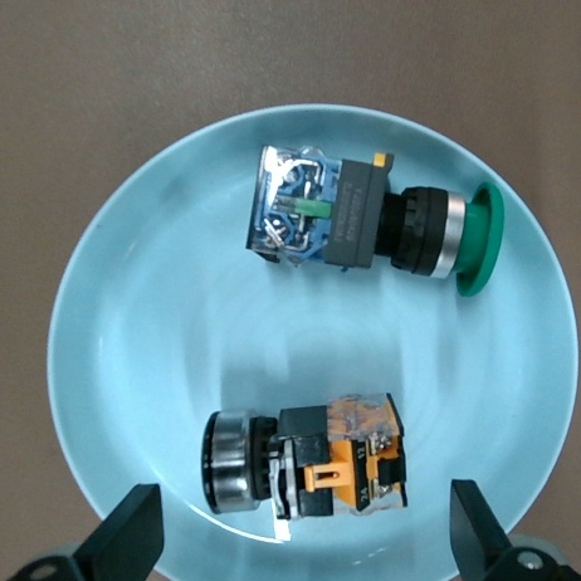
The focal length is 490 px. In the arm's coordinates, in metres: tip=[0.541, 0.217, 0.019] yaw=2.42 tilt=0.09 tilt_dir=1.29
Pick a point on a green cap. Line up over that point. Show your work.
Green cap: at (479, 242)
Going straight down, the gripper lands at: (309, 491)
Error right in the picture ≈ 0.057 m
Error up in the picture ≈ 0.082 m
Picture right, in the arm's axes = (cos(yaw), sin(yaw)) = (cos(2.42), sin(2.42)) = (-0.751, 0.661)
Picture up, in the arm's axes = (-sin(yaw), cos(yaw)) = (-0.661, -0.751)
Move = error right * picture right + error up * picture up = 0.057 * (-0.751, 0.661) + 0.082 * (-0.661, -0.751) = (-0.097, -0.024) m
New position = tip + move = (0.541, 0.217) + (-0.097, -0.024) = (0.444, 0.193) m
Length of the move = sqrt((-0.097)^2 + (-0.024)^2) = 0.100 m
Lined up already (within 0.02 m)? 0.100 >= 0.02, so no
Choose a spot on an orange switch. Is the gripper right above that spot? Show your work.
Orange switch: at (311, 460)
Going straight down, the gripper lands at: (309, 491)
Error right in the picture ≈ 0.001 m
Error up in the picture ≈ 0.014 m
Picture right, in the arm's axes = (cos(yaw), sin(yaw)) = (cos(2.42), sin(2.42)) = (-0.751, 0.661)
Picture up, in the arm's axes = (-sin(yaw), cos(yaw)) = (-0.661, -0.751)
Move = error right * picture right + error up * picture up = 0.001 * (-0.751, 0.661) + 0.014 * (-0.661, -0.751) = (-0.010, -0.010) m
New position = tip + move = (0.541, 0.217) + (-0.010, -0.010) = (0.531, 0.207) m
Length of the move = sqrt((-0.010)^2 + (-0.010)^2) = 0.014 m
Lined up (within 0.02 m)? 0.014 < 0.02, so yes
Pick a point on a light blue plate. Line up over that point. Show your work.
Light blue plate: at (160, 328)
Going straight down, the gripper lands at: (309, 491)
Error right in the picture ≈ -0.055 m
Error up in the picture ≈ 0.052 m
Picture right, in the arm's axes = (cos(yaw), sin(yaw)) = (cos(2.42), sin(2.42)) = (-0.751, 0.661)
Picture up, in the arm's axes = (-sin(yaw), cos(yaw)) = (-0.661, -0.751)
Move = error right * picture right + error up * picture up = -0.055 * (-0.751, 0.661) + 0.052 * (-0.661, -0.751) = (0.007, -0.075) m
New position = tip + move = (0.541, 0.217) + (0.007, -0.075) = (0.548, 0.142) m
Length of the move = sqrt(0.007^2 + (-0.075)^2) = 0.075 m
Lined up already (within 0.02 m)? 0.075 >= 0.02, so no
